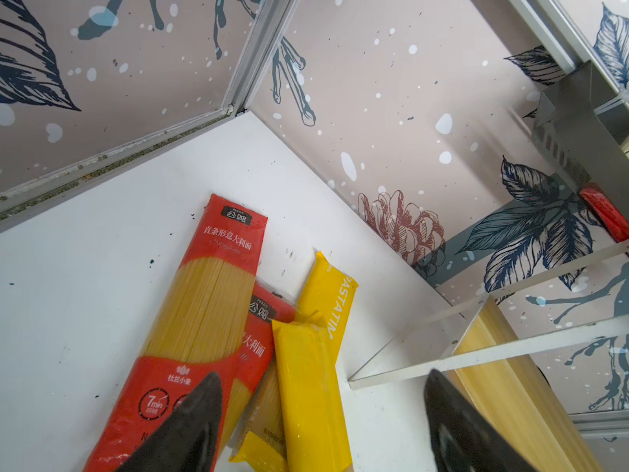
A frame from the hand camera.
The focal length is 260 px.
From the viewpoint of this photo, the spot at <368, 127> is 21.1 inches away.
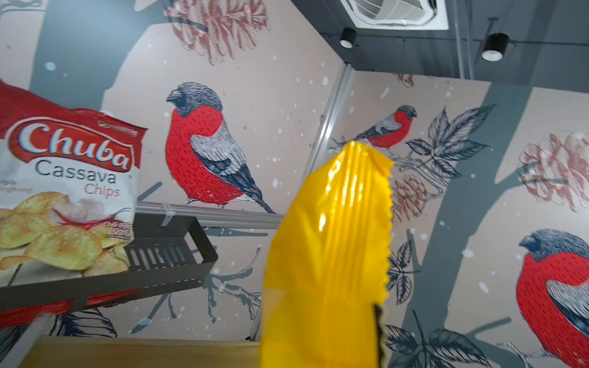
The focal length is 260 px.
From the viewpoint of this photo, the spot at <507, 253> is 22.0 inches away.
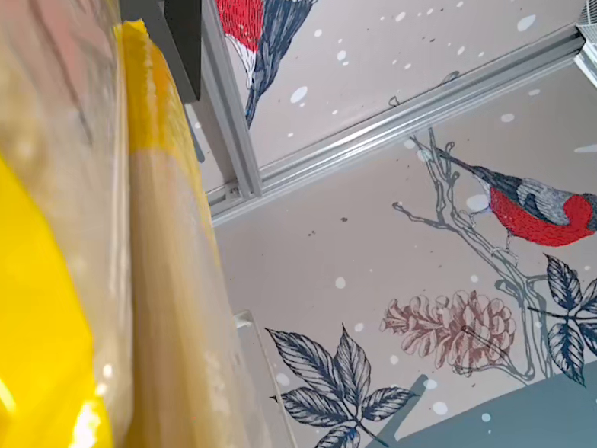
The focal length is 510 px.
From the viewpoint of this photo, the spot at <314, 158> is 34.3 inches away.
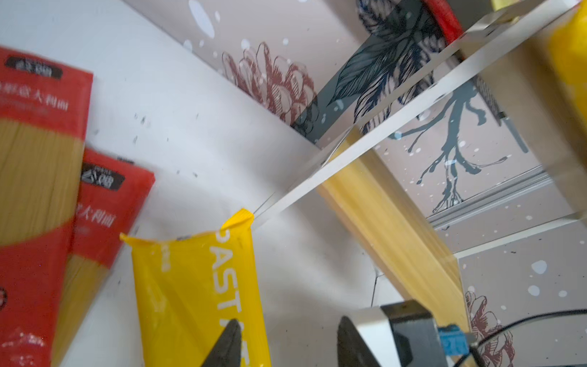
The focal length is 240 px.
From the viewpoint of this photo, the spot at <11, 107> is 8.3 inches away.
